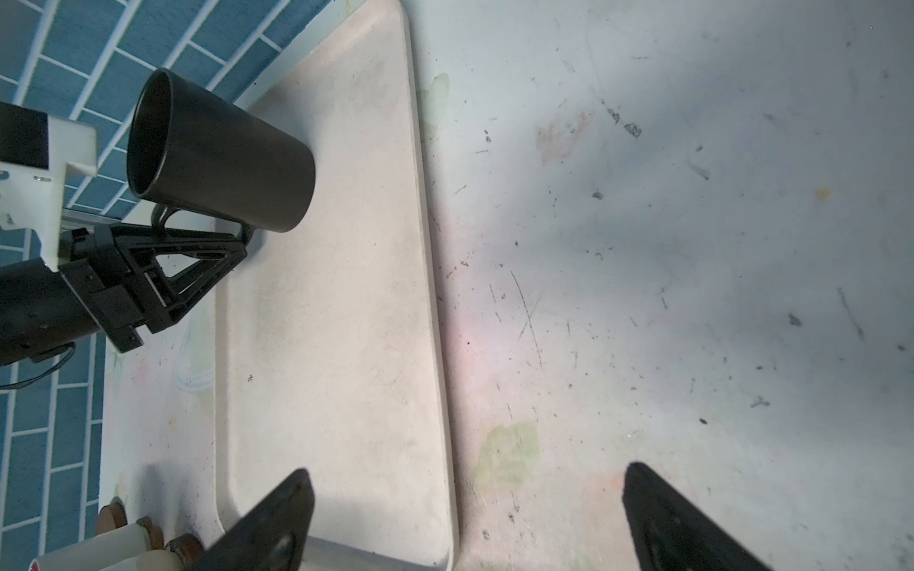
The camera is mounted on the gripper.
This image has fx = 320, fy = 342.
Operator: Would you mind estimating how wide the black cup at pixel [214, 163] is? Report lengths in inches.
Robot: 3.1
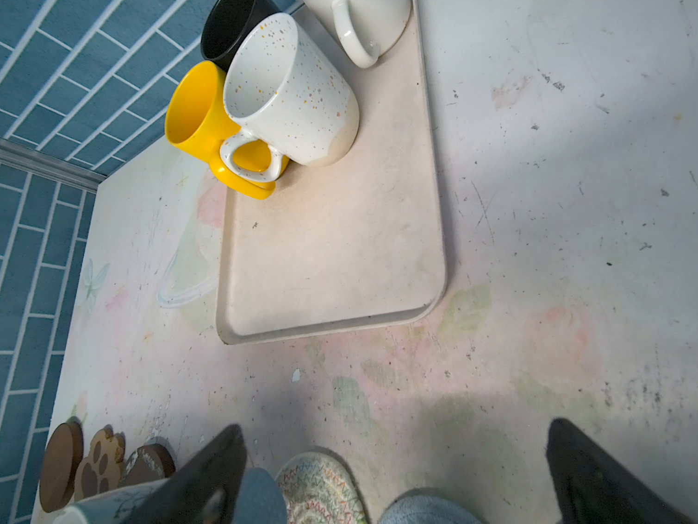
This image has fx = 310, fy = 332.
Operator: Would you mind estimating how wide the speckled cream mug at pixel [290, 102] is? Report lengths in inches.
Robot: 4.7
